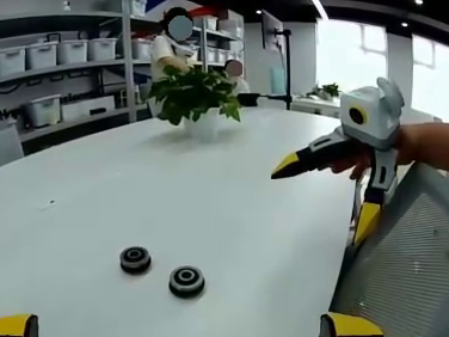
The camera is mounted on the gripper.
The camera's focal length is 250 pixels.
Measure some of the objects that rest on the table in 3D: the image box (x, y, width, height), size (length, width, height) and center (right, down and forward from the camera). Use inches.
1. black round wheel: [170, 266, 35, 33]; [1.6, 1.3, 0.9]; [-1.7, 5.7, 11.3] in

